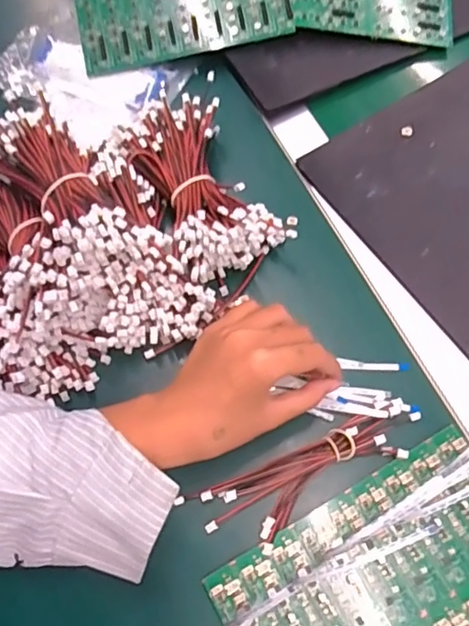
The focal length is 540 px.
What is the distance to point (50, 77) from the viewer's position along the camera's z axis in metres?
0.515

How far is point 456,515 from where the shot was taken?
353 millimetres

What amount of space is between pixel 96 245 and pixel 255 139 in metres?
0.217

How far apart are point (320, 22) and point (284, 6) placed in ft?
0.119

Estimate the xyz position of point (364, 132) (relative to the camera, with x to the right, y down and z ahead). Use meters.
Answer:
(0.114, -0.157, 0.472)

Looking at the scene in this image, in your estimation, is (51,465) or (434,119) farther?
(434,119)

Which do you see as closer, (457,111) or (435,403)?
(435,403)

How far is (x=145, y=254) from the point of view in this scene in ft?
1.237

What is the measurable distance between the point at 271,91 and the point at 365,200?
0.138 meters

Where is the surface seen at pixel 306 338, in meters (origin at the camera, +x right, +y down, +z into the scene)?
(0.046, 0.017, 0.347)

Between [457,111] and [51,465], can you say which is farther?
[457,111]

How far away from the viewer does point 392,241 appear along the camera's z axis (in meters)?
0.438

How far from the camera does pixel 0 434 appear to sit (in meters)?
0.336

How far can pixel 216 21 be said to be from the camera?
1.663ft

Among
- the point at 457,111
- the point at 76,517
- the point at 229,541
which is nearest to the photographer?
the point at 76,517

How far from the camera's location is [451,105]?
480mm

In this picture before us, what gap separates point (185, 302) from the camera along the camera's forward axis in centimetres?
40.6

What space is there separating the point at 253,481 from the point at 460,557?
14.0cm

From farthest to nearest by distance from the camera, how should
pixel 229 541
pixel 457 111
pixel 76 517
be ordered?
1. pixel 457 111
2. pixel 229 541
3. pixel 76 517

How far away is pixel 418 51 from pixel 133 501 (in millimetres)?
470

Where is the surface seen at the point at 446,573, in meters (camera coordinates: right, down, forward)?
(0.134, 0.165, 0.340)

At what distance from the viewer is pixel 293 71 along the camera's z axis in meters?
0.495

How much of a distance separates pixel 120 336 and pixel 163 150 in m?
0.156
